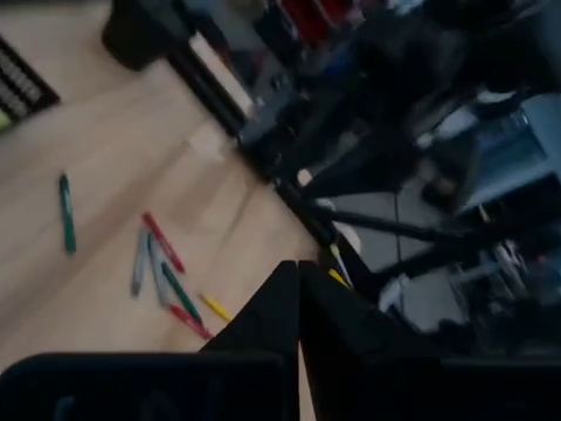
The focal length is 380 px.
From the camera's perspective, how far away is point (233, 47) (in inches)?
123.00

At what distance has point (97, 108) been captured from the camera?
1.517 ft

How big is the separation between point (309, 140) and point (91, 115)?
0.298 meters

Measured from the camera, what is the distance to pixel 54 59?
44.3 cm

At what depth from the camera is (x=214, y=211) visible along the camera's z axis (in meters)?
0.557

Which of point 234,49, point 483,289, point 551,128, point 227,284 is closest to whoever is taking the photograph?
point 227,284

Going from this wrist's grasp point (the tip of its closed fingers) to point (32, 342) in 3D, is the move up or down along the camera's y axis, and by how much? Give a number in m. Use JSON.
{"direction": "down", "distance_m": 0.085}

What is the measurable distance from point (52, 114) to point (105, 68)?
137 mm

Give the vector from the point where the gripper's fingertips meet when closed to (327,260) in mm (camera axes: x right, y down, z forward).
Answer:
(85, 76, 628)

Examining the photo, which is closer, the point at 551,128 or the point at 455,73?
the point at 455,73

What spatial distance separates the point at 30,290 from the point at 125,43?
0.363m

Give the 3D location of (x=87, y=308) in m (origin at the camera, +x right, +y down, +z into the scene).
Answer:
(-0.178, 0.090, 0.338)

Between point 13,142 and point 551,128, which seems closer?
point 13,142

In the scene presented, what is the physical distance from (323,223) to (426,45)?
557 millimetres

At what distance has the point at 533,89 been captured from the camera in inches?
10.62

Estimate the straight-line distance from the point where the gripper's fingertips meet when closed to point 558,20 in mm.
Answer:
255

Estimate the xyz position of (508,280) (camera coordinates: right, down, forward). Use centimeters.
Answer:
(291.4, 89.0, 491.2)

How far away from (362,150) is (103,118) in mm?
341

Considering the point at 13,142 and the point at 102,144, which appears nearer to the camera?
the point at 13,142

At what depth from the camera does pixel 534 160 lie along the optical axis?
4.754 meters

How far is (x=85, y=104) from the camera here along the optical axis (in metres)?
0.450

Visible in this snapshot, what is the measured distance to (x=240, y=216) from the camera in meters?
0.603

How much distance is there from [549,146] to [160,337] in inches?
217.08

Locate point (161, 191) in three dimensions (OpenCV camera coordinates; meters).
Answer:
(-0.155, -0.025, 0.486)

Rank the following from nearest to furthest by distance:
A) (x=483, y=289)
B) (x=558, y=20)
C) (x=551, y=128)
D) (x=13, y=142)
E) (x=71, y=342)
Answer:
(x=558, y=20), (x=71, y=342), (x=13, y=142), (x=551, y=128), (x=483, y=289)

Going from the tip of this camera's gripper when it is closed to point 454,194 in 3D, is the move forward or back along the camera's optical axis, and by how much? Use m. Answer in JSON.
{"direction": "forward", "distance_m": 0.162}

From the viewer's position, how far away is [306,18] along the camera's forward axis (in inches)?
133.80
